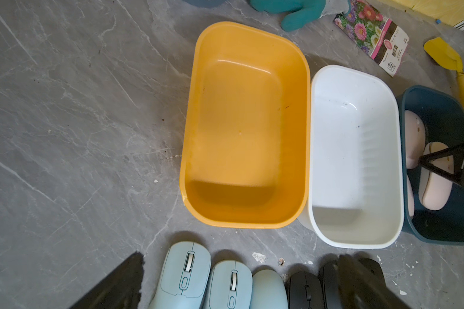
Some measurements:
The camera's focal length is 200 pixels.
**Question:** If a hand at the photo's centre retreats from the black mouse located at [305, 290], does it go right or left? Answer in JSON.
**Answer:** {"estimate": "left"}

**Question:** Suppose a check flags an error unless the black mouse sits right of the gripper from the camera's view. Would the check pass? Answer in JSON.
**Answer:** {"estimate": "yes"}

